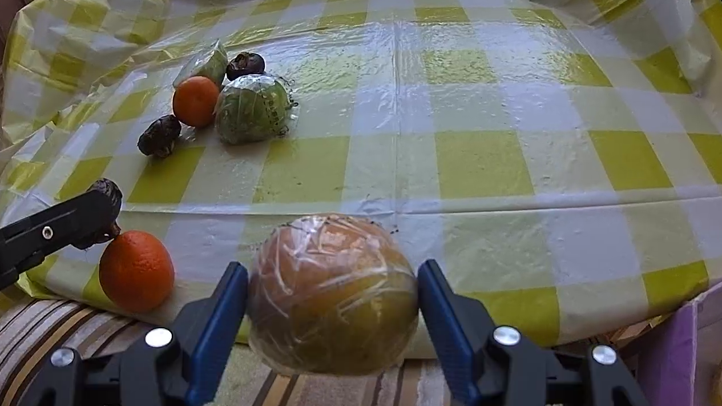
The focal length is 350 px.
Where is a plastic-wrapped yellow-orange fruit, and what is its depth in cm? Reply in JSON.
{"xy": [334, 296], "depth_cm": 9.6}
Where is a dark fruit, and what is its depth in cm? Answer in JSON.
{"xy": [245, 64], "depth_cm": 29.8}
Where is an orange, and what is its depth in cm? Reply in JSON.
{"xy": [134, 268], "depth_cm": 15.4}
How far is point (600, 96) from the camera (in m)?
0.216
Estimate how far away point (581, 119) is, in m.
0.204
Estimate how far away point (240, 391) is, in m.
0.129
